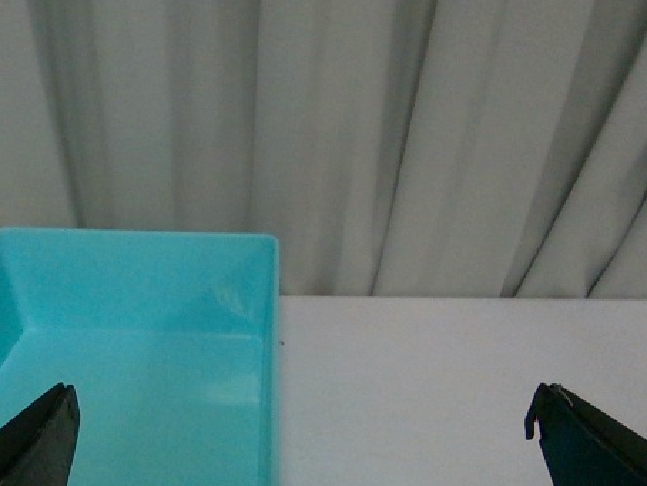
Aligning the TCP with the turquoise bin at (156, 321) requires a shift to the left.
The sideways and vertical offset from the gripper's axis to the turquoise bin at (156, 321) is 89 millimetres left and 228 millimetres down.
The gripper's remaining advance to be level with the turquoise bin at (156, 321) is 343 millimetres.
